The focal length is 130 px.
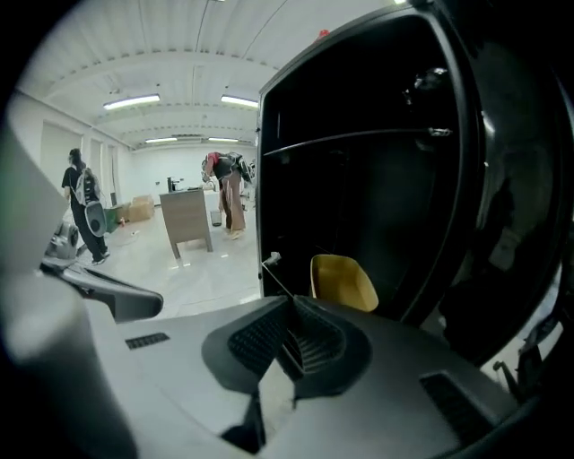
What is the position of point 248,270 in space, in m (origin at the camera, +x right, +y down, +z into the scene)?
(-0.388, 0.389, 1.216)

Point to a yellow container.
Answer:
(343,280)

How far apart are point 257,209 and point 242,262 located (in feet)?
3.79

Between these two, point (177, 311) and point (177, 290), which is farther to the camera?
point (177, 290)

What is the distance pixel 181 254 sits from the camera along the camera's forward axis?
1.34 meters

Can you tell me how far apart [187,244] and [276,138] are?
1925mm

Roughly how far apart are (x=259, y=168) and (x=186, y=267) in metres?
1.39

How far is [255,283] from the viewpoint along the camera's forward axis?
3.484 feet

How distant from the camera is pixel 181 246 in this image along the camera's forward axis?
1489 millimetres

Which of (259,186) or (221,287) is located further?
(221,287)

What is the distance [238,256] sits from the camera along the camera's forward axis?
4.654ft

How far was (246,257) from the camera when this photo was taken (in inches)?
55.76

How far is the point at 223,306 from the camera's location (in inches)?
32.03

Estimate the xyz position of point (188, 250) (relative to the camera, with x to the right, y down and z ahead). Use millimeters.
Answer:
(-1249, 266, 1435)

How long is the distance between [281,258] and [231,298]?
76.7 centimetres

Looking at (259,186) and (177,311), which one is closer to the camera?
(259,186)

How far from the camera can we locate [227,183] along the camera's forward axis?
163.9 centimetres

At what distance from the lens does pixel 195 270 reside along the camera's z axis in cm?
112.3
